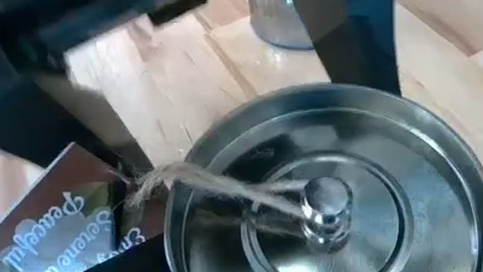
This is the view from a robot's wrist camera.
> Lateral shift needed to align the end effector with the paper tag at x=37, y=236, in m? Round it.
Roughly 0.08m to the left for the paper tag at x=37, y=236.
